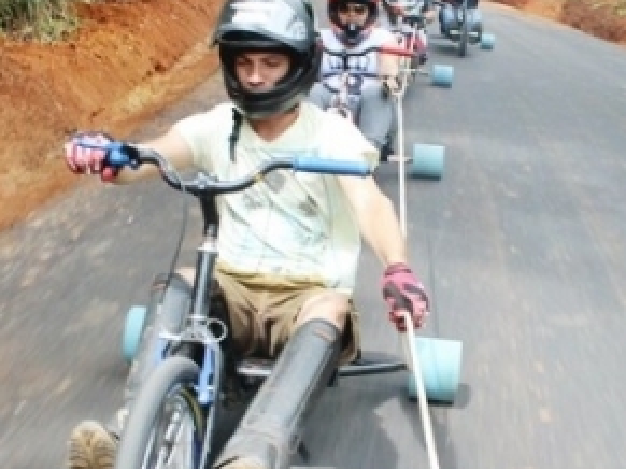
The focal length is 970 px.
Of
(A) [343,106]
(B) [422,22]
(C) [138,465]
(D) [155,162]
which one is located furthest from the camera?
(B) [422,22]

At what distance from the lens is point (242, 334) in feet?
10.8

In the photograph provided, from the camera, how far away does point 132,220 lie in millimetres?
5827

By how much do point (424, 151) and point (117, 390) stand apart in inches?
145

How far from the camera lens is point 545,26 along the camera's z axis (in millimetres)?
19557

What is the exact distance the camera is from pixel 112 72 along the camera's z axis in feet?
30.0

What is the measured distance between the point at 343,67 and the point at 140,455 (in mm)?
4973

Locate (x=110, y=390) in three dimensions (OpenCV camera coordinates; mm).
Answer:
(-774, 599, 3781)

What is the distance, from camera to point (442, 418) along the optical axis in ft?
12.1

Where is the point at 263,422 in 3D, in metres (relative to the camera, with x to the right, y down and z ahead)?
(-0.13, 0.51, 2.64)

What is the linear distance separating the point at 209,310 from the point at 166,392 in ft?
2.41

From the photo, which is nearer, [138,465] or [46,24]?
[138,465]

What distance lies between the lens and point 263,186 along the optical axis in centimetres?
338

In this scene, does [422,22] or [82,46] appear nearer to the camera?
[82,46]

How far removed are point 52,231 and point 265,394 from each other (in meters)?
3.15

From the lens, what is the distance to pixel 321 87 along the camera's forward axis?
6744mm

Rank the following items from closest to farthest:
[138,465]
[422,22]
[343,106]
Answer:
[138,465] → [343,106] → [422,22]

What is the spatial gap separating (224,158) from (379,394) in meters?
1.14

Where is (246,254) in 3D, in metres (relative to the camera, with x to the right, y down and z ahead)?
(-0.23, 0.07, 3.41)

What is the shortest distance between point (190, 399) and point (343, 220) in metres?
1.06

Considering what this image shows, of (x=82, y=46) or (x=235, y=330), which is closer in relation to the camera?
(x=235, y=330)

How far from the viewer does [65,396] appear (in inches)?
146

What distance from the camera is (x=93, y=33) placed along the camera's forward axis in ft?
30.7
